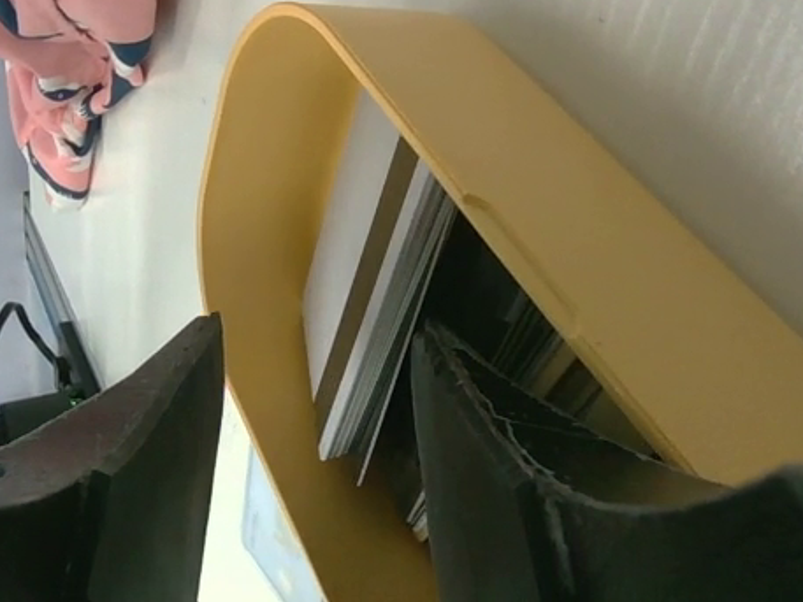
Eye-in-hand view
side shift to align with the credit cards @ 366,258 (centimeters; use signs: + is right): +1.1
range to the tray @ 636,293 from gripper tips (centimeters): 6.6
